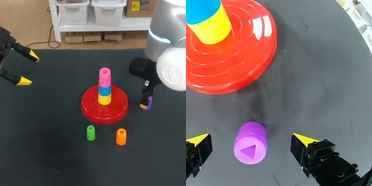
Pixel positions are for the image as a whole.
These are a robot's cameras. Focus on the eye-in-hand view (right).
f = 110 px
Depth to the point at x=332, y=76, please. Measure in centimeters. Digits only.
16.3
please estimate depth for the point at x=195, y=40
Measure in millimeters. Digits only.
109
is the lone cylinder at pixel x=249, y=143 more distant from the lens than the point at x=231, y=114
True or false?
False.
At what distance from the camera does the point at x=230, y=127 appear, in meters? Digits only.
0.132
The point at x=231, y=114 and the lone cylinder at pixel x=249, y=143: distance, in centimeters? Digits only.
5.9
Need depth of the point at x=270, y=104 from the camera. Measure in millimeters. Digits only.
143
